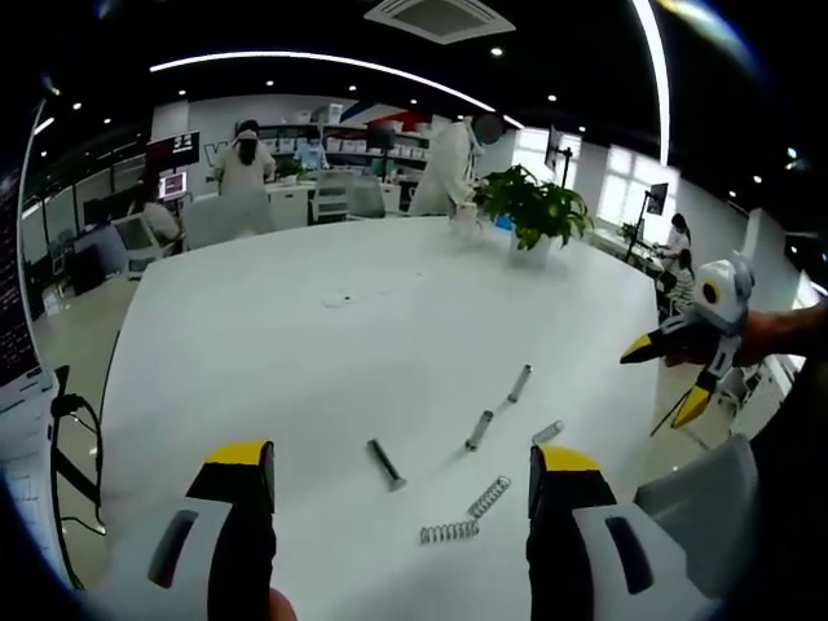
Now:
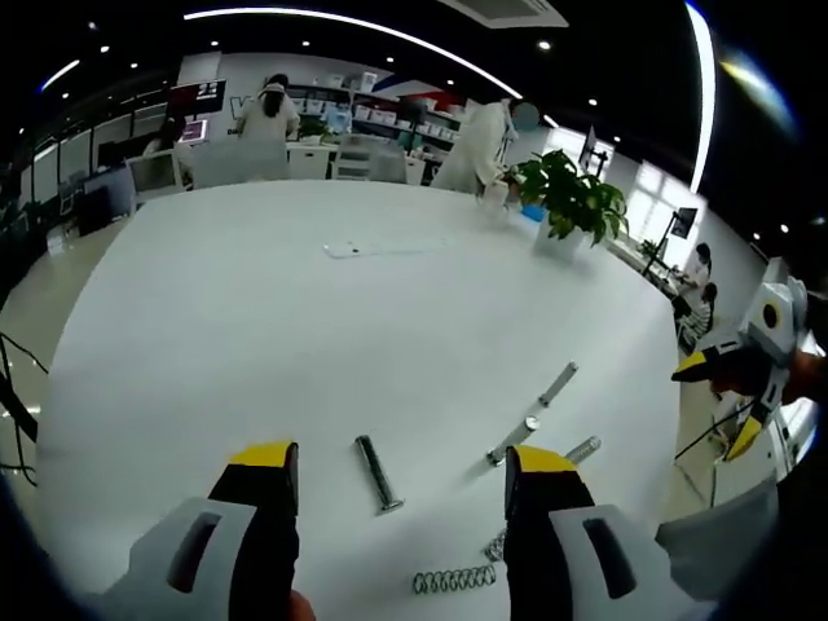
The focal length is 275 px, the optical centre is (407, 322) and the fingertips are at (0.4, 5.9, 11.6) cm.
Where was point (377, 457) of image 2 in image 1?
[384, 452]
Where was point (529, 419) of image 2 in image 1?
[487, 411]
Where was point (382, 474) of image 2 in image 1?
[390, 463]
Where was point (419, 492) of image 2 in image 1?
[417, 472]
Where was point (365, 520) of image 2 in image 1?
[379, 496]
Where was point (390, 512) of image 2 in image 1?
[398, 489]
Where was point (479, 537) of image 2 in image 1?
[465, 500]
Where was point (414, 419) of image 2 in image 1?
[408, 424]
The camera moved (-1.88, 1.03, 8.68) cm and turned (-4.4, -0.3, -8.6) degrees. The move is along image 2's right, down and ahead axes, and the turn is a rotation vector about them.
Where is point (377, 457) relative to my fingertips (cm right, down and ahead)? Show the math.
Same point in image 1: (384, 452)
Lens distortion: too large to triangulate
Depth by eye ≈ 17.6 cm
Right of the camera ≈ -2.1 cm
Down from the camera ≈ 9.5 cm
From the fingertips = (right, down, depth) − fingertips = (-2.1, 9.5, 17.6) − (0.4, 5.9, 11.6) = (-2.5, 3.6, 6.0) cm
Between the fingers? no
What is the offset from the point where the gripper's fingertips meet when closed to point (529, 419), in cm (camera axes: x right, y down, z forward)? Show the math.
Same point in image 1: (487, 411)
Lens distortion: too large to triangulate
Depth by eye ≈ 16.8 cm
Right of the camera ≈ 8.5 cm
Down from the camera ≈ 6.7 cm
From the fingertips = (right, down, depth) − fingertips = (8.5, 6.7, 16.8) − (0.4, 5.9, 11.6) = (8.1, 0.8, 5.2) cm
Between the fingers? no
